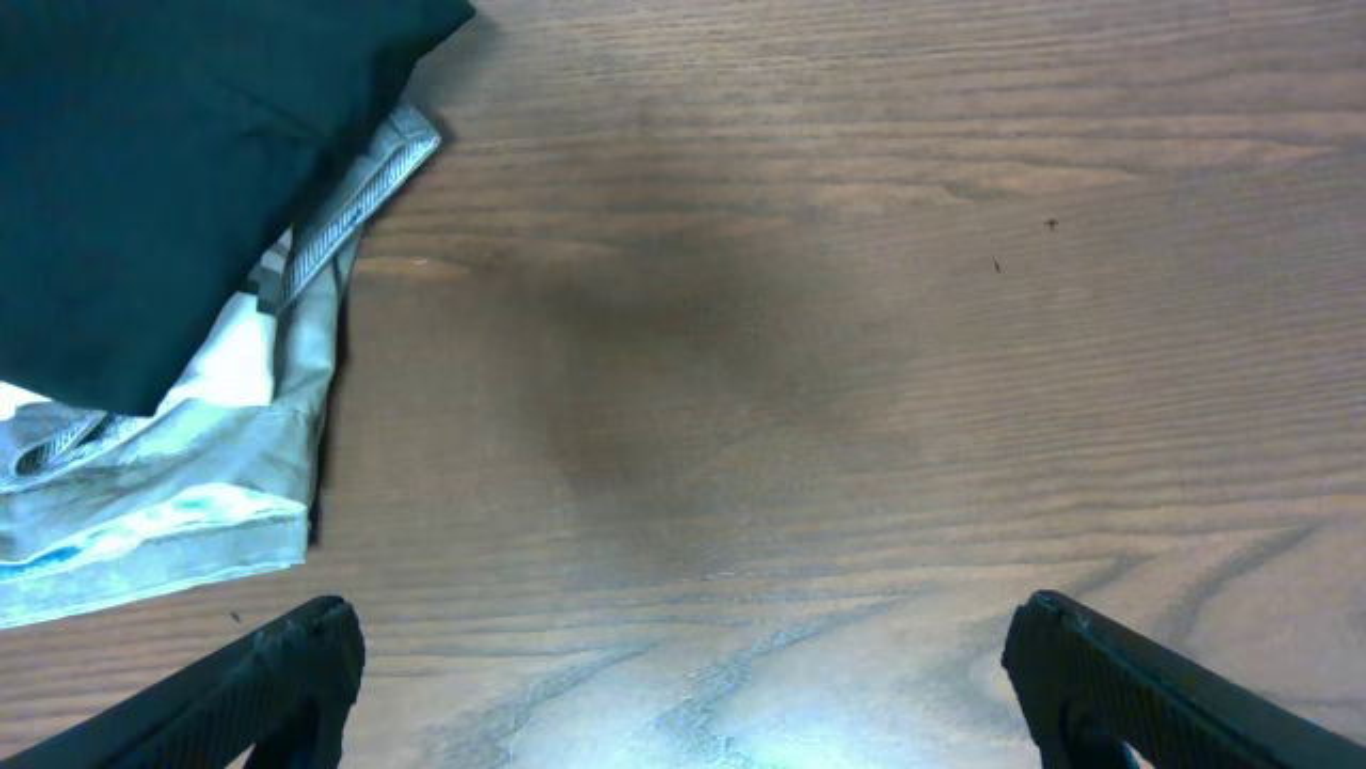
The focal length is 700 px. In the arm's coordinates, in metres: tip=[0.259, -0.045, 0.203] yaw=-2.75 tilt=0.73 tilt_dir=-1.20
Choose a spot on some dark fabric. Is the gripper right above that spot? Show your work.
Dark fabric: pixel (193, 110)
Spot straight below the gripper: (675, 594)
Gap right in the picture ~ -0.175 m
Gap up in the picture ~ 0.165 m
Picture right, in the arm's axes = (cos(yaw), sin(yaw)) = (cos(-2.75), sin(-2.75)) = (-0.924, -0.382)
Picture up, in the arm's axes = (-sin(yaw), cos(yaw)) = (0.382, -0.924)
Move = gap right * picture right + gap up * picture up = -0.175 * (-0.924, -0.382) + 0.165 * (0.382, -0.924) = (0.225, -0.086) m
Goal = tip + move = (0.259, -0.045) + (0.225, -0.086) = (0.484, -0.131) m
Length of the move = sqrt(0.225**2 + (-0.086)**2) = 0.241 m
Lined up (within 0.02 m)? 0.241 >= 0.02, so no
